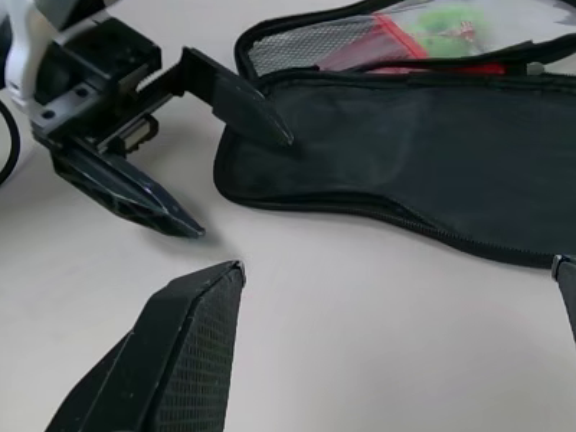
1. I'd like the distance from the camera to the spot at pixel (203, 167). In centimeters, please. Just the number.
33
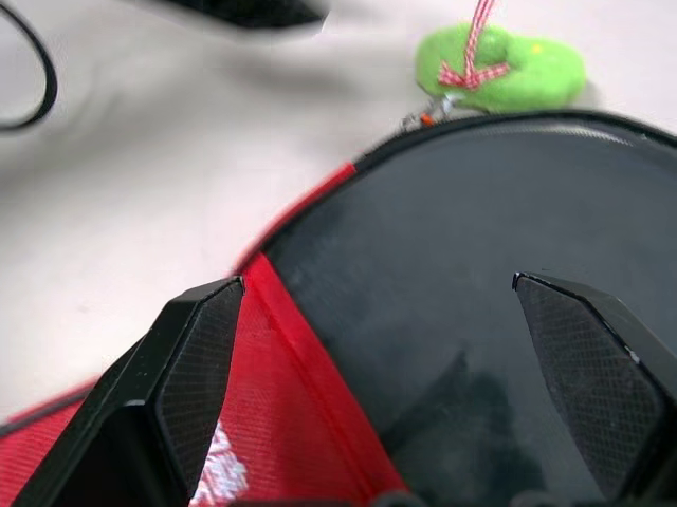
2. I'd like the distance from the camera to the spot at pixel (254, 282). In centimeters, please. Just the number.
16
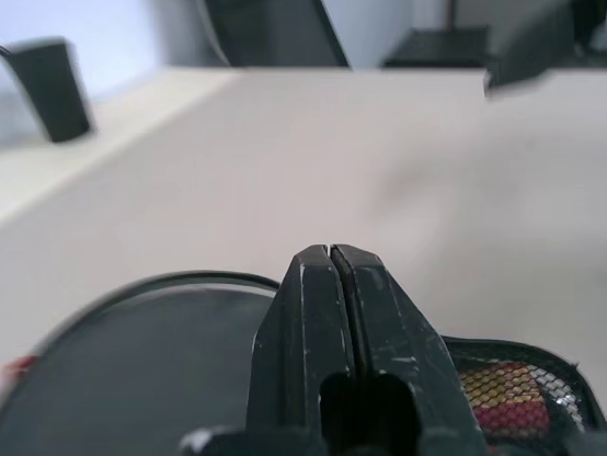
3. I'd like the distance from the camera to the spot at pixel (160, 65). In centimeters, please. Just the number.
83
